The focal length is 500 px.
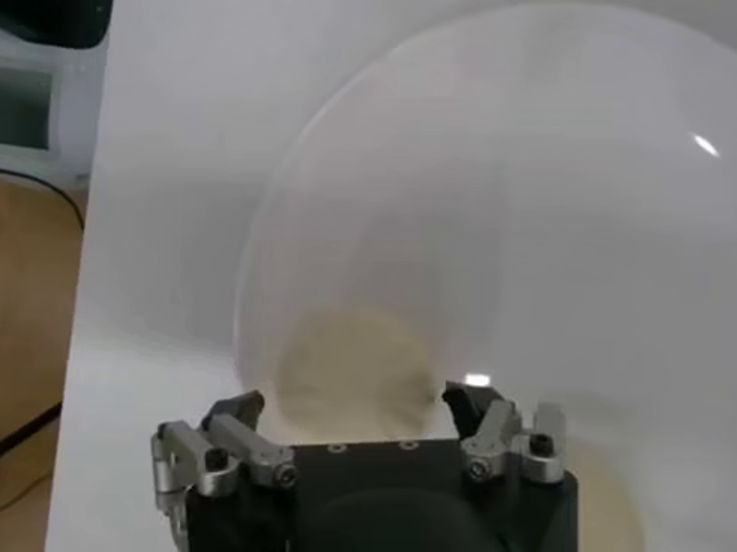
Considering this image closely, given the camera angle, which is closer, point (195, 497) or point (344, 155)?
point (195, 497)

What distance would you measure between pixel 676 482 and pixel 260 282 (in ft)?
0.795

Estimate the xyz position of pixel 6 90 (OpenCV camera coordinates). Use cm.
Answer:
(-55.8, -28.6, 71.9)

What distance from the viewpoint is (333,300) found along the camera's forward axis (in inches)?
10.16

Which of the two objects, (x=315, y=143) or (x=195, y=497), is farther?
(x=315, y=143)

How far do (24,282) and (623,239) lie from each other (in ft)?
3.473

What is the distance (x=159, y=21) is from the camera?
26.1 centimetres

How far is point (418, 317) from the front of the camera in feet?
0.862

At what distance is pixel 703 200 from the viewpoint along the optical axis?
10.56 inches

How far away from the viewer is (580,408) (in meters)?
0.268

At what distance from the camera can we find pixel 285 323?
25.5 centimetres

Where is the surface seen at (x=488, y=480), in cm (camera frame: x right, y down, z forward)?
(3.6, 6.2, 15.0)

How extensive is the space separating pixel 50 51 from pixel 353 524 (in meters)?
0.863

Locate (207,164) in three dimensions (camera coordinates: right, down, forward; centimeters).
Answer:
(-8.7, -6.0, 26.1)

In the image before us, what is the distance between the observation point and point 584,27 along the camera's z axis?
10.03 inches

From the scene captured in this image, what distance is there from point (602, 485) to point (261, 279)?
0.206 meters

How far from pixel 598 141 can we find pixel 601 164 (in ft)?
0.038

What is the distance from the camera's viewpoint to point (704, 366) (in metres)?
0.271

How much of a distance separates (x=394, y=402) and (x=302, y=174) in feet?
0.423

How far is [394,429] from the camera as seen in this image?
0.869ft
